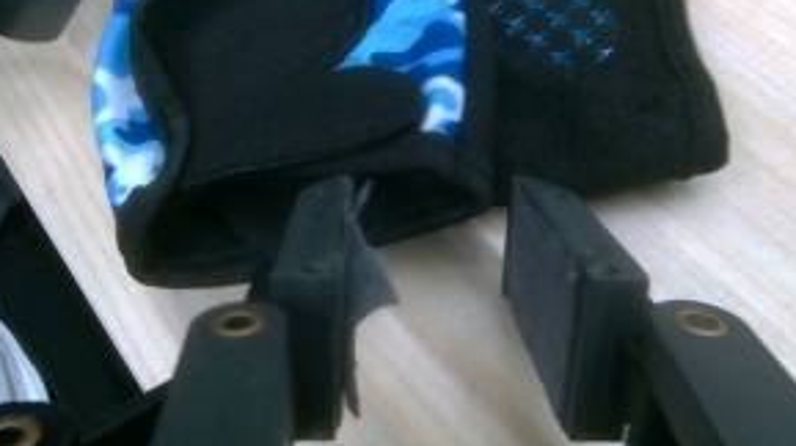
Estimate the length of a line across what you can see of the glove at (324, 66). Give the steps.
Real size: about 7.9 cm
Edges: (95, 75), (489, 61)
Size in pixels = sqrt((489 - 95)^2 + (75 - 61)^2) = 394 px
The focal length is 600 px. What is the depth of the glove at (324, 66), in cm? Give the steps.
Depth = focal length * real size / size in pixels = 600 * 7.9 / 394 = 12.0 cm
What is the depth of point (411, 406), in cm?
11.7
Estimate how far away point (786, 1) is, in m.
0.135
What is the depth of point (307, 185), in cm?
9.4
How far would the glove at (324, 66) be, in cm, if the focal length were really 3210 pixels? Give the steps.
Depth = focal length * real size / size in pixels = 3210 * 7.9 / 394 = 64.4 cm
